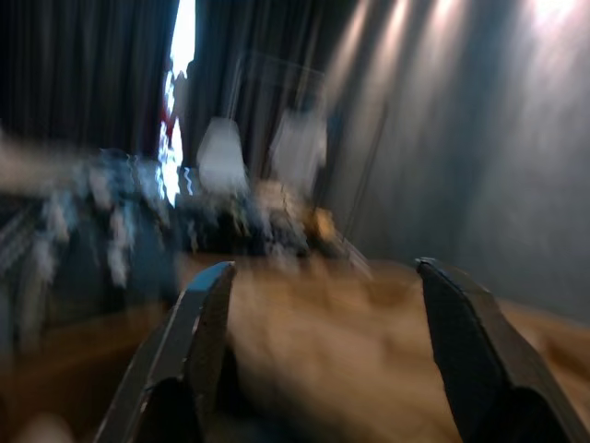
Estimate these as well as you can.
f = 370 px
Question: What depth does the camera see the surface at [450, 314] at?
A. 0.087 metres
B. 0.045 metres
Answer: A. 0.087 metres

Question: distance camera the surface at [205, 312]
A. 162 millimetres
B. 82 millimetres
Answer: B. 82 millimetres

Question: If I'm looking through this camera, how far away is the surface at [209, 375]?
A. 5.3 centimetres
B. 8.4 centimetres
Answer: B. 8.4 centimetres

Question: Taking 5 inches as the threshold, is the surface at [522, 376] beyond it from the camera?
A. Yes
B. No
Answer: B. No

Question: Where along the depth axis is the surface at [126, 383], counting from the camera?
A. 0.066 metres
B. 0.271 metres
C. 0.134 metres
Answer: A. 0.066 metres

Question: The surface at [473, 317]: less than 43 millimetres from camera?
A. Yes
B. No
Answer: B. No

